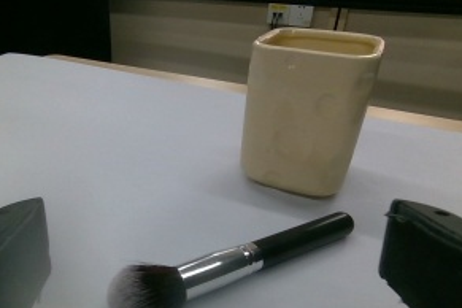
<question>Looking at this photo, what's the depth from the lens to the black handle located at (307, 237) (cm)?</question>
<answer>Looking through the camera, the black handle located at (307, 237) is about 21.4 centimeters away.</answer>
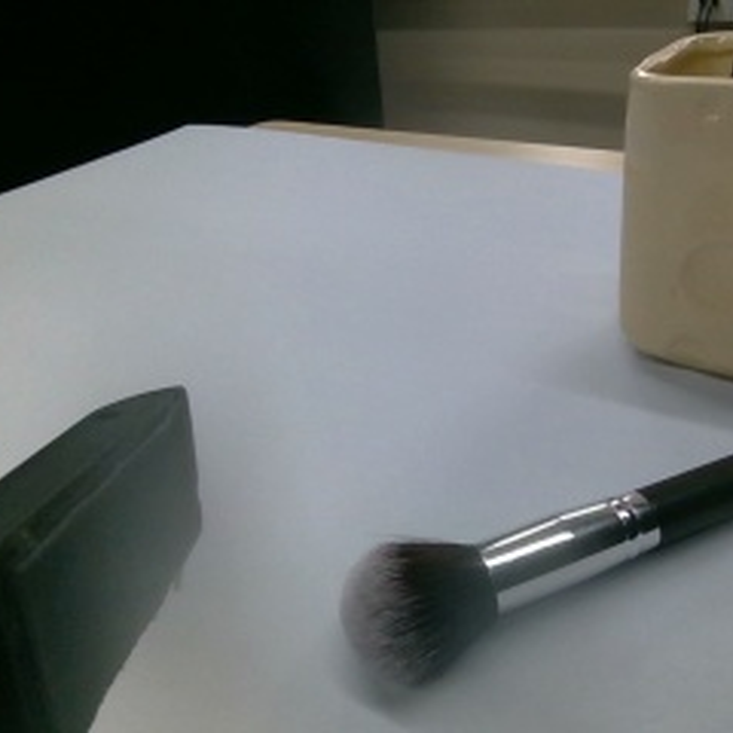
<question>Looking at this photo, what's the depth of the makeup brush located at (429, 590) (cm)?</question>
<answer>Looking through the camera, the makeup brush located at (429, 590) is about 16.3 centimeters away.</answer>
